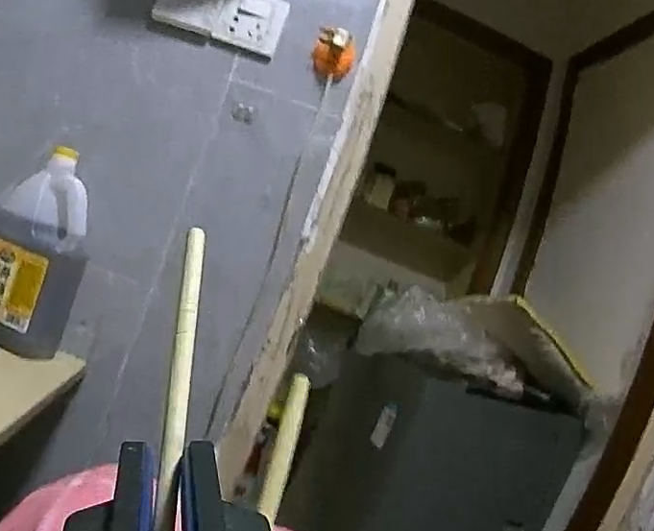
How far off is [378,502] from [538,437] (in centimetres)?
40.6

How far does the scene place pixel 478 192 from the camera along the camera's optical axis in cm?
219.4

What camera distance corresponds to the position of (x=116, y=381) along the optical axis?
0.73 meters

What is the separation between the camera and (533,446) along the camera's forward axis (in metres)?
1.26

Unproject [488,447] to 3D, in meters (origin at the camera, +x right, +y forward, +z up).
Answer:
(0.370, 1.220, -0.381)

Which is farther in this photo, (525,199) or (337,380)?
(525,199)

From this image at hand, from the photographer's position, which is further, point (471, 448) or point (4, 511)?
point (471, 448)

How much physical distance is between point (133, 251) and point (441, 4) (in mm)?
1835

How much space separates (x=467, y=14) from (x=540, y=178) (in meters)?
0.67

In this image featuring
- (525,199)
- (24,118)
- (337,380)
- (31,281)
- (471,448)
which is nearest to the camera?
(31,281)

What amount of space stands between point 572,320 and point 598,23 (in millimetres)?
1063

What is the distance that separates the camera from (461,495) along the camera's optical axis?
1.21m

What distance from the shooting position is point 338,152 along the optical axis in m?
0.78

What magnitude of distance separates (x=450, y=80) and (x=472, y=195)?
442 millimetres

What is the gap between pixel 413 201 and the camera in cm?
215.8

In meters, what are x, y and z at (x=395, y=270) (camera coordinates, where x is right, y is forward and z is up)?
(0.254, 2.174, -0.015)

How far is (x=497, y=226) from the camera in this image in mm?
2128

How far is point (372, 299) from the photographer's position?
83.05 inches

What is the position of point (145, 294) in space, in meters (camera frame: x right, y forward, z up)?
(-0.233, 0.733, -0.037)

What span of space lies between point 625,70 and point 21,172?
69.77 inches

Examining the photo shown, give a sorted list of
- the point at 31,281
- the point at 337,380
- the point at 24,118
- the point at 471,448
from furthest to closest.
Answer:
the point at 337,380
the point at 471,448
the point at 24,118
the point at 31,281

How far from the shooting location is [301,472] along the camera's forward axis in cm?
162.8

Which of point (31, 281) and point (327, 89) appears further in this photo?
point (327, 89)
